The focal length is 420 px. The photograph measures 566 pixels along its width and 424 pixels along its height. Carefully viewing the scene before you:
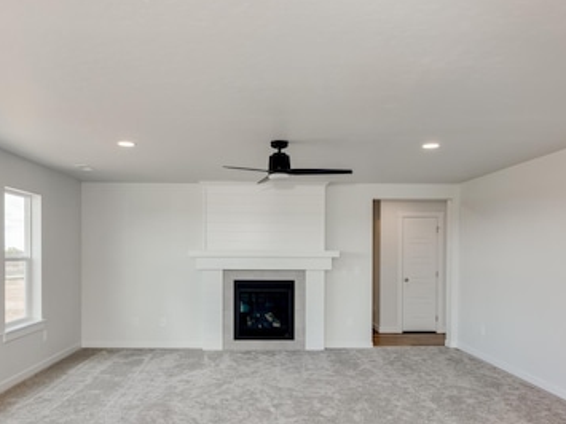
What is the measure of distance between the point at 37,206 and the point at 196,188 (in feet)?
6.56

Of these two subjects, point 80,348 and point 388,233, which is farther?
point 388,233

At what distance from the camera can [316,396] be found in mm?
3850

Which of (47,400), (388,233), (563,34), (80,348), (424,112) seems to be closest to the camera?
(563,34)

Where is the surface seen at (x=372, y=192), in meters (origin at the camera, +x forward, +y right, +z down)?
(6.12, 1.29, -0.25)

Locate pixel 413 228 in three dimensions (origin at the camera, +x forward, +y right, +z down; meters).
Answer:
(7.11, 2.22, 0.32)

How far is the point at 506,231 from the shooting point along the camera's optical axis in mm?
4926

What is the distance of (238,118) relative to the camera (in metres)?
3.10

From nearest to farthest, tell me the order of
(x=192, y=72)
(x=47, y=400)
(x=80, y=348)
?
(x=192, y=72) → (x=47, y=400) → (x=80, y=348)

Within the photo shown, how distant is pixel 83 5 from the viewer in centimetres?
171

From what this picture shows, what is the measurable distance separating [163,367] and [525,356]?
4081mm

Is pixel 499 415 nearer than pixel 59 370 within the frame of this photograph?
Yes

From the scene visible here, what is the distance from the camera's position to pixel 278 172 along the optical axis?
145 inches

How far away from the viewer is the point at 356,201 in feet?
20.0

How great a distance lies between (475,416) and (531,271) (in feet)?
5.91

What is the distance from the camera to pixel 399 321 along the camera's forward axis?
6964mm

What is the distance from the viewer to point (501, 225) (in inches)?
198

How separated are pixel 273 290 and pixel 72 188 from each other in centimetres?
307

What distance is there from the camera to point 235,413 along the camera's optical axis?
3.41 metres

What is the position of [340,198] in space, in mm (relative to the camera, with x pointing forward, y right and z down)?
(6096, 829, -162)

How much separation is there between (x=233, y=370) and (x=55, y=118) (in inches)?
124

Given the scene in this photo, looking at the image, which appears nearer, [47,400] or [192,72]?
[192,72]

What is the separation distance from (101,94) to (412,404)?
3.53 metres
